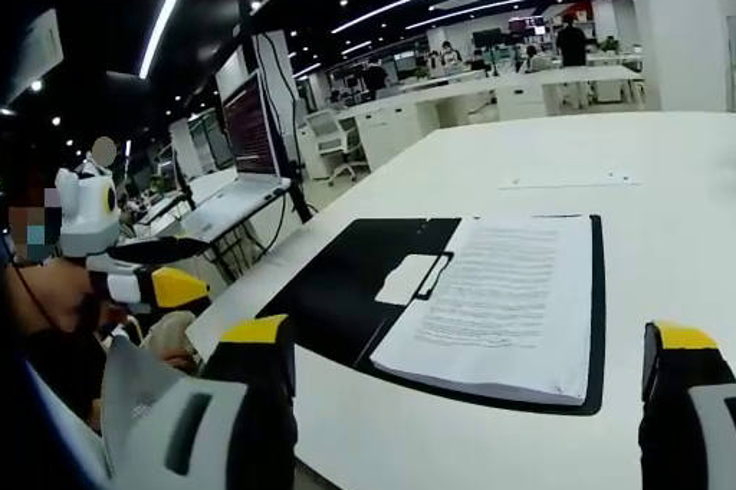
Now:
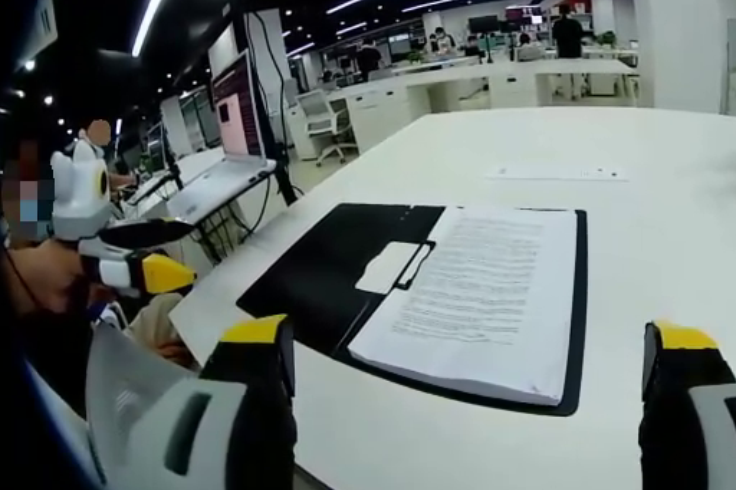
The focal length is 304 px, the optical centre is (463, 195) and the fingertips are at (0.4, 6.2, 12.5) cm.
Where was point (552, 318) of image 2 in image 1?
[573, 320]
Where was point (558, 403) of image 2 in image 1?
[582, 402]
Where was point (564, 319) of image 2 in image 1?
[584, 321]
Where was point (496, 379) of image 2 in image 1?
[519, 381]
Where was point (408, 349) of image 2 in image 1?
[431, 357]
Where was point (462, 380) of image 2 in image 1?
[485, 384]
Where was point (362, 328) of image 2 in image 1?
[384, 338]
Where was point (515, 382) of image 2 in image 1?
[538, 384]
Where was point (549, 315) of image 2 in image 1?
[570, 318]
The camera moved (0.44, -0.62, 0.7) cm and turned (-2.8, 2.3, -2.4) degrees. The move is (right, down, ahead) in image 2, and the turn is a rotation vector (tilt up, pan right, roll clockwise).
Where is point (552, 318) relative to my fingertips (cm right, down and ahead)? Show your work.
Match in image 1: (573, 320)
Lens distortion: too large to triangulate
Estimated depth ≈ 27.5 cm
Right of the camera ≈ 8.8 cm
Down from the camera ≈ 12.2 cm
Offset = (right, down, depth) - fingertips = (8.8, 12.2, 27.5) - (0.4, 6.2, 12.5) = (8.4, 6.0, 15.0) cm
If I closed now, would that point be between the fingertips? no
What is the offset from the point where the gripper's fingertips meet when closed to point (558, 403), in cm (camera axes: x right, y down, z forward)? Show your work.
Match in image 1: (582, 402)
Lens distortion: too large to triangulate
Estimated depth ≈ 20.0 cm
Right of the camera ≈ 7.9 cm
Down from the camera ≈ 17.2 cm
Offset = (right, down, depth) - fingertips = (7.9, 17.2, 20.0) - (0.4, 6.2, 12.5) = (7.5, 11.0, 7.5) cm
If I closed now, would that point be between the fingertips? no
